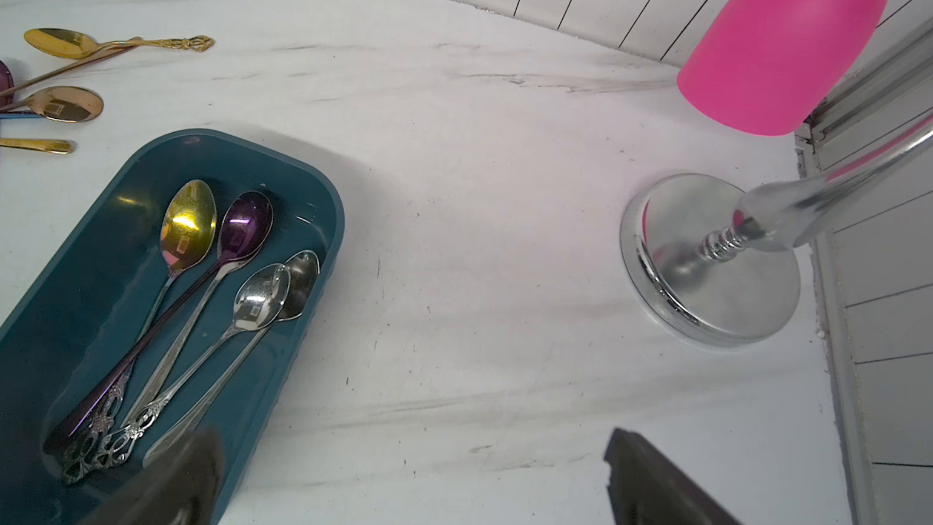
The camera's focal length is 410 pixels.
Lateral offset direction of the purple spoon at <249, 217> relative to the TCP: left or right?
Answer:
left
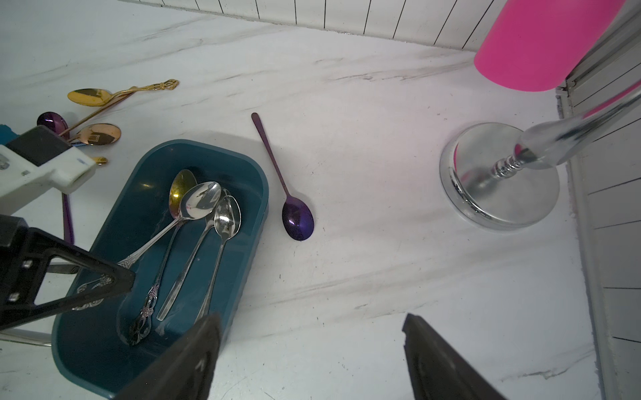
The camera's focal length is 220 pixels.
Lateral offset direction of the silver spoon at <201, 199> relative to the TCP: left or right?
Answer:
left
